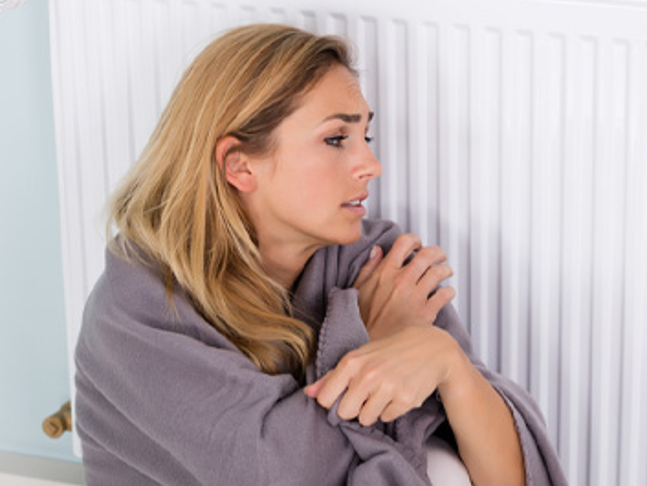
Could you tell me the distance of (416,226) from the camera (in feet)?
5.65

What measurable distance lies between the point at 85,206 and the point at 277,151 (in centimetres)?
41

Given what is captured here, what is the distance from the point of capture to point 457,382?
1490mm

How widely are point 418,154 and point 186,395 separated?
41 centimetres

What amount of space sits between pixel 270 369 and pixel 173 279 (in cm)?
13

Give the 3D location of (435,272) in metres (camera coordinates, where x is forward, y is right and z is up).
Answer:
(1.61, 0.12, -0.03)

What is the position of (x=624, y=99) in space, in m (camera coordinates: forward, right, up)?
(1.60, 0.32, 0.15)

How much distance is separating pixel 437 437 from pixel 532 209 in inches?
10.8

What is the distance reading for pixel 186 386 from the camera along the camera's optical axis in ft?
4.79

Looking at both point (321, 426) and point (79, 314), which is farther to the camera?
point (79, 314)

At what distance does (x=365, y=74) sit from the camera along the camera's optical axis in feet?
5.51

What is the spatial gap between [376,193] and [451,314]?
189mm

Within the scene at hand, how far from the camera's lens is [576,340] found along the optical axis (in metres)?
1.70

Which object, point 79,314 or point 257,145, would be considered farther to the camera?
point 79,314

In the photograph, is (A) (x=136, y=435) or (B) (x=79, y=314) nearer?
(A) (x=136, y=435)

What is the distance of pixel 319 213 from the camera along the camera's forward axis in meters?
1.54

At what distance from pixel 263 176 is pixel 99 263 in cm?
40

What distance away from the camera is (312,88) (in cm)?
152

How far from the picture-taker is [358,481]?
4.77 ft

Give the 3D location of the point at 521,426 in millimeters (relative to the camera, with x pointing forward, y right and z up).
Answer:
(1538, 200, -185)

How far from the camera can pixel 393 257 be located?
1.61 m
